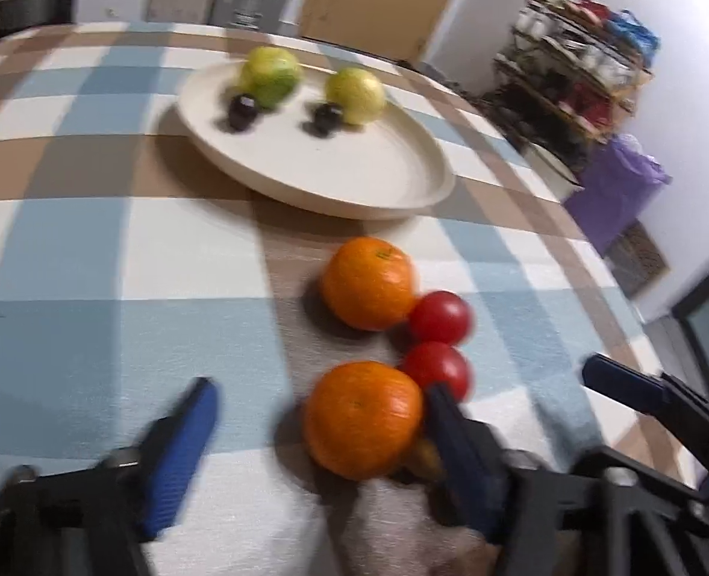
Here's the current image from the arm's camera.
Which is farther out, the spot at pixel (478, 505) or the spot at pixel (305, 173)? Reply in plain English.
The farther one is the spot at pixel (305, 173).

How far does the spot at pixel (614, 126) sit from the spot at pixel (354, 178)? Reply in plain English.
I'd say 182.6 cm.

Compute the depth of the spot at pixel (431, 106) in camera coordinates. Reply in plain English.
I'd say 50.9 cm.

